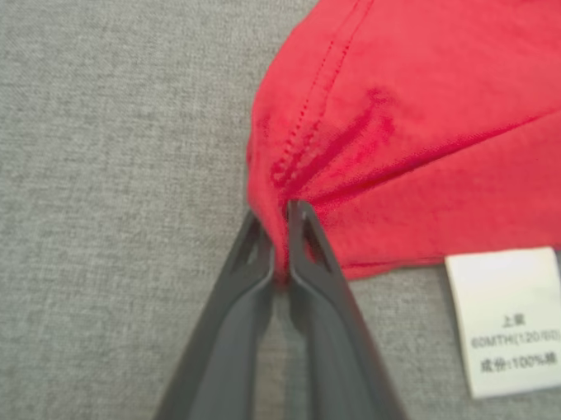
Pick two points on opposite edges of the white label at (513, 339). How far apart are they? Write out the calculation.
Actual size: about 3.3 cm
Edges: (499, 251), (523, 392)
Apparent size = sqrt((523 - 499)^2 + (392 - 251)^2) = 143 px
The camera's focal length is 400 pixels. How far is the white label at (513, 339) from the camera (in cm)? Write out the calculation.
Depth = focal length * actual size / apparent size = 400 * 3.3 / 143 = 9.2 cm
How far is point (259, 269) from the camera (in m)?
0.08
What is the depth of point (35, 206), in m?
0.10
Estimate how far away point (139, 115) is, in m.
0.12
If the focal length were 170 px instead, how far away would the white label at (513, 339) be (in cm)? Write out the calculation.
Depth = focal length * actual size / apparent size = 170 * 3.3 / 143 = 3.9 cm
